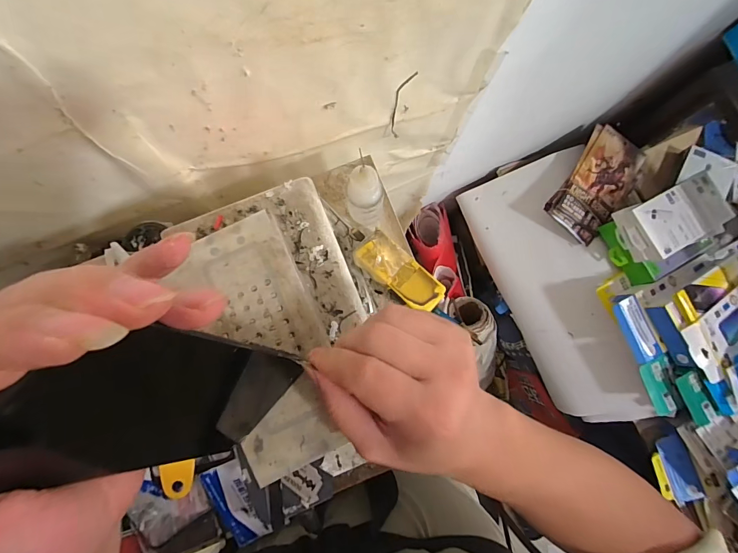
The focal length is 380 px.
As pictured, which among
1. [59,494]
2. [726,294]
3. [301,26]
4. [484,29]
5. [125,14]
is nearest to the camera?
[59,494]

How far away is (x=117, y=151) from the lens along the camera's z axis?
0.346 m

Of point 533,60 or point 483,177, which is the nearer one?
point 533,60

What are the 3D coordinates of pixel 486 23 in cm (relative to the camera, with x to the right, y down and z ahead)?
(11.6, -24.9, 36.6)

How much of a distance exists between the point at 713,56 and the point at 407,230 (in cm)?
60.9

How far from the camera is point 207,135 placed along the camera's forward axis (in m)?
0.373

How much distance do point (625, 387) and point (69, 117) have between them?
3.260 ft

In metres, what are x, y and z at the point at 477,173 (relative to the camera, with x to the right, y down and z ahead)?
(0.252, -0.239, 0.871)

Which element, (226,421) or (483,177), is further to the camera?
(483,177)

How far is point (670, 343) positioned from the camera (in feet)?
2.314

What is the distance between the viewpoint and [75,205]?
1.345 ft

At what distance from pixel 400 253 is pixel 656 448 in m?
0.777

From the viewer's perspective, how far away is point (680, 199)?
687 millimetres

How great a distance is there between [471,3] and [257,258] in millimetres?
296

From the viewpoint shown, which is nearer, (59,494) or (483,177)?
(59,494)

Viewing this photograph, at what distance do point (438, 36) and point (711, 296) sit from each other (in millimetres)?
694

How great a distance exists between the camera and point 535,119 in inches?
30.03

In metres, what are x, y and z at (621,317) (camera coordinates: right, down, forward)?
(0.481, 0.077, 0.717)

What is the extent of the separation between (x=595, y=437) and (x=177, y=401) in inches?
40.07

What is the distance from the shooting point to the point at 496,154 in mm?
835

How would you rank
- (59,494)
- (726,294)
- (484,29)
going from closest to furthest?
(59,494) < (484,29) < (726,294)

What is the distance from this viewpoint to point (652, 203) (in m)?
0.685

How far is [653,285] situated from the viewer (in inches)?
28.43
